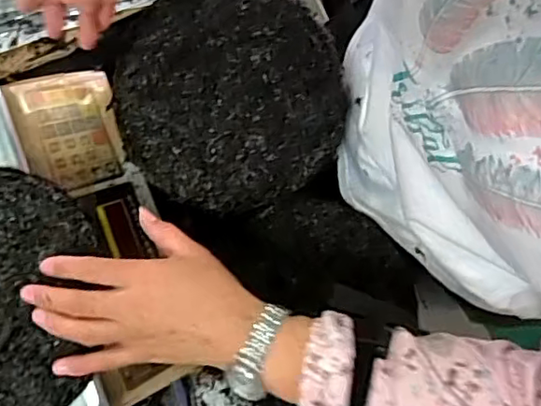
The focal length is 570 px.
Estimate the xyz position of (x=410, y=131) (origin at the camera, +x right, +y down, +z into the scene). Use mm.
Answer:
(86, -47, 366)

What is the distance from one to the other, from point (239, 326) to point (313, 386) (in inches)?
2.50

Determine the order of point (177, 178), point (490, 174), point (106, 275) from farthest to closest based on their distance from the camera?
1. point (177, 178)
2. point (106, 275)
3. point (490, 174)

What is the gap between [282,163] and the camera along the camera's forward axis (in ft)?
1.68

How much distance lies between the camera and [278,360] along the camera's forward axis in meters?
0.42

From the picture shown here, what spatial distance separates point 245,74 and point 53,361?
284 mm

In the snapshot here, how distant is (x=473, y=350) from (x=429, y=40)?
212 millimetres

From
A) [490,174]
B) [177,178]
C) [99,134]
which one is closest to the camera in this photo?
[490,174]

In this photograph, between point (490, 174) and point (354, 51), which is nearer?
point (490, 174)

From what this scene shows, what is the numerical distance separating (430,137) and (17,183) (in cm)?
32.6

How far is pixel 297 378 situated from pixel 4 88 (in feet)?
1.23

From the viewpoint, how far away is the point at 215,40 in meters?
0.51

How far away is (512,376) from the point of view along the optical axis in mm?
384

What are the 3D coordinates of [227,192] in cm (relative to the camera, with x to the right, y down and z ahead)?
(-4.0, -1.2, 51.3)

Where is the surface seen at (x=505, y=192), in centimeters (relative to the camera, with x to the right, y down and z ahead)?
(11.2, -0.7, 29.1)

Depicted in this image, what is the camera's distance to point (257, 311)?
0.43 m

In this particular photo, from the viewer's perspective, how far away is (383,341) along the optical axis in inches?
16.56

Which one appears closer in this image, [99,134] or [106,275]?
[106,275]

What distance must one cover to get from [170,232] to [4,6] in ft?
1.17

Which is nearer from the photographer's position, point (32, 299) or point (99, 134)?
point (32, 299)

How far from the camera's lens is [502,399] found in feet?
1.22

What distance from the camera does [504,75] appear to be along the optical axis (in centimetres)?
27.0

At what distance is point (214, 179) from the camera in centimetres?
51.2
